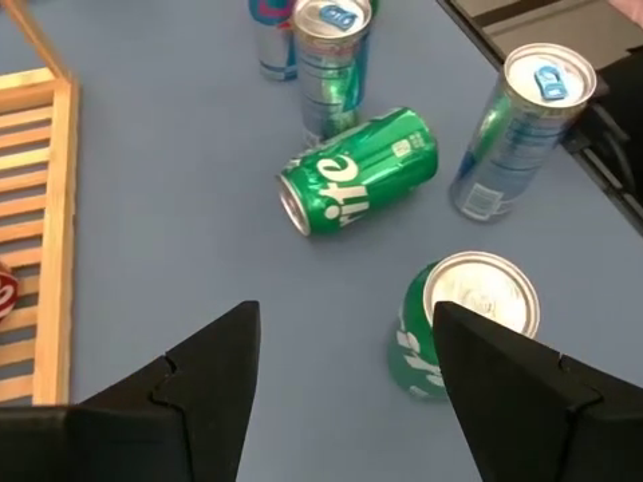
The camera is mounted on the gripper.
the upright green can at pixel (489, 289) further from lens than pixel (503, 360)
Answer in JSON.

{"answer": true}

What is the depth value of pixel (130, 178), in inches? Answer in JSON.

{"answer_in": 15.7}

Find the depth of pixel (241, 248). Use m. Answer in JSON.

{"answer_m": 0.364}

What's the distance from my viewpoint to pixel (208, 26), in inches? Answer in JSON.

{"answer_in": 19.6}

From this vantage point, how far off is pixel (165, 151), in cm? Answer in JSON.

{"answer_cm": 41.3}

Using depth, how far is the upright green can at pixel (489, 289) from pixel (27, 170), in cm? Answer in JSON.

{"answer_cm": 41.7}

